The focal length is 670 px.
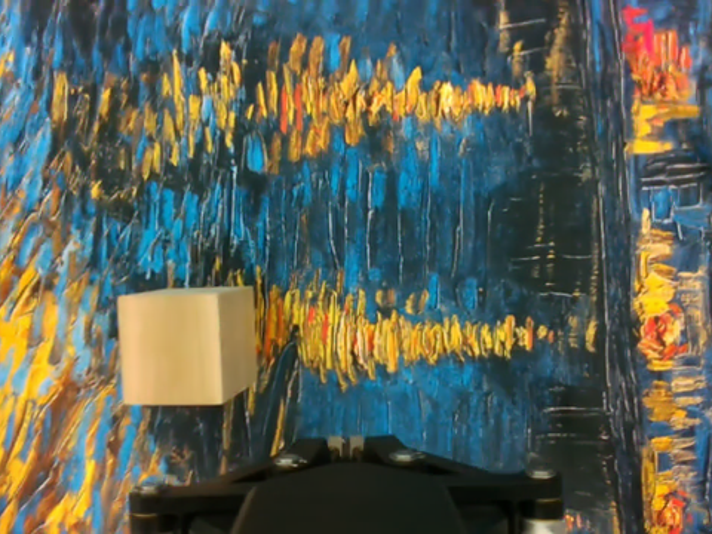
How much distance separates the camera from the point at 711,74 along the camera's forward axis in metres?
0.367

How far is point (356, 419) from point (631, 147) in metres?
0.223

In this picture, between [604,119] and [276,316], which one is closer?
[604,119]

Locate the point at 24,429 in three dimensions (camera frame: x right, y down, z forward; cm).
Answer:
(-22.5, 11.0, 45.4)

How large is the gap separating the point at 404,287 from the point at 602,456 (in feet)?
0.486

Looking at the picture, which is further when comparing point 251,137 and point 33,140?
point 33,140

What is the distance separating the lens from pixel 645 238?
377 millimetres

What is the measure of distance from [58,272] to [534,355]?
0.310m

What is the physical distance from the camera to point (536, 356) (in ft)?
1.279

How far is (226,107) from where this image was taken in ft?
1.378

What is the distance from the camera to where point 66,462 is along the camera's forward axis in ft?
1.475

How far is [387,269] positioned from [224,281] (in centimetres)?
10.5

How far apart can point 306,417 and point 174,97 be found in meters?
0.218

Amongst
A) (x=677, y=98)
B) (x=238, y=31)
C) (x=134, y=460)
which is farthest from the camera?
(x=134, y=460)

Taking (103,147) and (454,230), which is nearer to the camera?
(454,230)

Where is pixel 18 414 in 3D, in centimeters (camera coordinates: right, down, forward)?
(-23.0, 10.0, 45.5)

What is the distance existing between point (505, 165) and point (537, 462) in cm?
17.3

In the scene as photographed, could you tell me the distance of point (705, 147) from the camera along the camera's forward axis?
0.367 metres

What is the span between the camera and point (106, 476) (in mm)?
445

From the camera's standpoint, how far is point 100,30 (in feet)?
1.414

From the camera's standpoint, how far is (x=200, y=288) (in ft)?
1.397

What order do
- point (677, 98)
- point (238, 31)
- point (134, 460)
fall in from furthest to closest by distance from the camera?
point (134, 460)
point (238, 31)
point (677, 98)

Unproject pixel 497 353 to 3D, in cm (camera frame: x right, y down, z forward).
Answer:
(8.3, 5.1, 39.4)
